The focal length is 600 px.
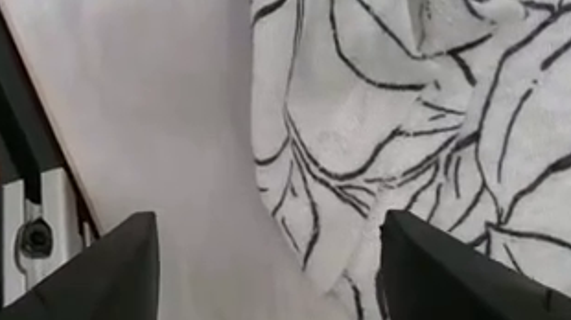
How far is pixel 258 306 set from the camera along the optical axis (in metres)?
0.168

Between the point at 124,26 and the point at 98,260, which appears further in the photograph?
the point at 124,26

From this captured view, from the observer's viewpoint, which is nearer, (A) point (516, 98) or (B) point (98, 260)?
(B) point (98, 260)

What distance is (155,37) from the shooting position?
14.5 centimetres

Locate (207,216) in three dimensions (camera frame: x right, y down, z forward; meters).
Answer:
(-0.022, 0.015, 0.160)

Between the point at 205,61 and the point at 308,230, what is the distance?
2.07 inches

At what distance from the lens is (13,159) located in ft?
0.509

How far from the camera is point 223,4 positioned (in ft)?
0.471

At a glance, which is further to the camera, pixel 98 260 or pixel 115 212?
pixel 115 212

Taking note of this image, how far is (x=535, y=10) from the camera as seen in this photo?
145 mm

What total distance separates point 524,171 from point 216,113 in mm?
79

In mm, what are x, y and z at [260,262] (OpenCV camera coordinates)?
(-7, 28, 164)

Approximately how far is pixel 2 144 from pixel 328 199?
0.089 metres

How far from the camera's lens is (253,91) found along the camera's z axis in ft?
0.486

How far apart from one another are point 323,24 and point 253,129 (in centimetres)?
3.1

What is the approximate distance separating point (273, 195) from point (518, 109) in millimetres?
64

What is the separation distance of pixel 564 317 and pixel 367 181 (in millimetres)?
87

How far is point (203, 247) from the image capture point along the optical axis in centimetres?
16.3

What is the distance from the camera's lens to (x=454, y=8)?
144 mm

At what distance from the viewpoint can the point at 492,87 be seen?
150 mm

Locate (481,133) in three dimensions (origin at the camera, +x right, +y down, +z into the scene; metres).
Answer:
(0.048, -0.007, 0.154)
